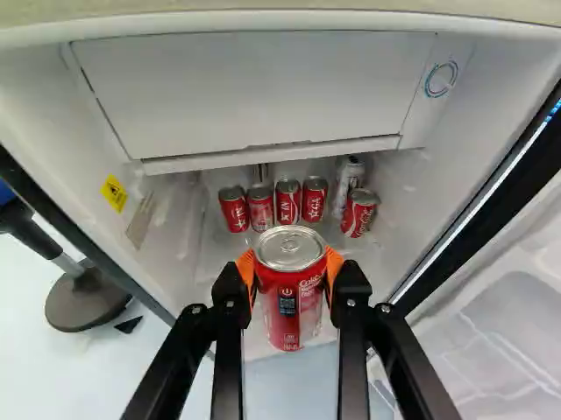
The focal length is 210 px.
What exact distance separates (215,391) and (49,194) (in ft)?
0.599

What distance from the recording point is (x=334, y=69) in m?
0.204

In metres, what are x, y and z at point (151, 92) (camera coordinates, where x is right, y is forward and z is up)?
(-0.122, 0.182, 0.112)

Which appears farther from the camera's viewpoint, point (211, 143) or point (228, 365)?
point (211, 143)

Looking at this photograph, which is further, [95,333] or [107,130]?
[95,333]

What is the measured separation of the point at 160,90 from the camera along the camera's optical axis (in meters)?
0.183

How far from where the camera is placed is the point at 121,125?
0.197 meters

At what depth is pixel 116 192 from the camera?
0.208 m

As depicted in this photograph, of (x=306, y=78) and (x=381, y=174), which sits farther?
(x=381, y=174)

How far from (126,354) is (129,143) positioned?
77.6cm

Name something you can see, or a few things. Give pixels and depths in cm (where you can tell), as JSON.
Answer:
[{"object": "silvery can", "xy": [350, 179], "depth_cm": 44.0}, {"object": "red soda can", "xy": [286, 314]}]

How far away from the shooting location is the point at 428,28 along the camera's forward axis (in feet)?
0.421

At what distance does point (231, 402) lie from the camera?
0.080 m

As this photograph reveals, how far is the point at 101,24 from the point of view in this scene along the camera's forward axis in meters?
0.097

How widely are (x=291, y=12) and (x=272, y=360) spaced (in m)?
0.787

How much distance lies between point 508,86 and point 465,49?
0.200 ft

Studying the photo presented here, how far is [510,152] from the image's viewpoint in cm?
21.4

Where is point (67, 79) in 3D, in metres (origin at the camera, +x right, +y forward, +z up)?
(-0.173, 0.155, 0.109)
